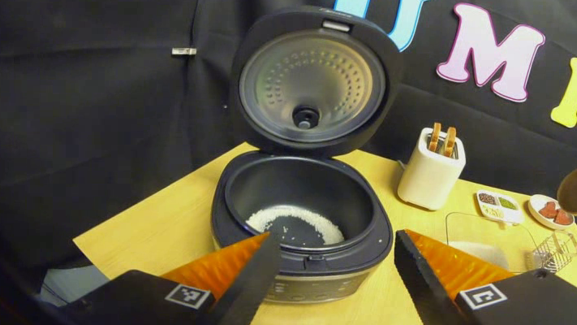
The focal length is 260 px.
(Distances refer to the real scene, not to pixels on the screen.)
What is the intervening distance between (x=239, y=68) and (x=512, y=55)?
0.838m

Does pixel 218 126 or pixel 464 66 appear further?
pixel 218 126

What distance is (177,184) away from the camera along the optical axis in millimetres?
537

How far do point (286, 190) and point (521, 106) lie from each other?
2.706 feet

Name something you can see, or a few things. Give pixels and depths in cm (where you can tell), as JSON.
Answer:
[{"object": "white toaster", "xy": [432, 177], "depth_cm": 52.9}, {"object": "rice cooker", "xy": [299, 227], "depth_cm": 42.5}, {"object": "clear container", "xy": [488, 233]}, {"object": "small wire basket", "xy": [553, 249]}]

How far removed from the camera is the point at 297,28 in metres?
0.262

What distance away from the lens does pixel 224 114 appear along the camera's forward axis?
0.988 m

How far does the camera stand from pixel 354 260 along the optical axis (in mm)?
265

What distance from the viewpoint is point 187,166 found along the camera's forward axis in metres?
1.107

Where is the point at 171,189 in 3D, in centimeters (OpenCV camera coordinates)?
(-25.3, 7.5, 51.8)

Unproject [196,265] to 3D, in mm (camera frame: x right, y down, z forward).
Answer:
(-47, 59, 114)

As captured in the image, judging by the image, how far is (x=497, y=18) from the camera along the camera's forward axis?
49.1 cm

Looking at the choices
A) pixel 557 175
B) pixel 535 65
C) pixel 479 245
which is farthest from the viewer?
pixel 557 175

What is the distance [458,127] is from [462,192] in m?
0.252

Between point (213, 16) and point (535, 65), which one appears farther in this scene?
point (213, 16)

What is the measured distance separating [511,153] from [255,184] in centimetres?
87.1

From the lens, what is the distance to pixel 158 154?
954 mm

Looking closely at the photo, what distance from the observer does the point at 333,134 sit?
410 mm
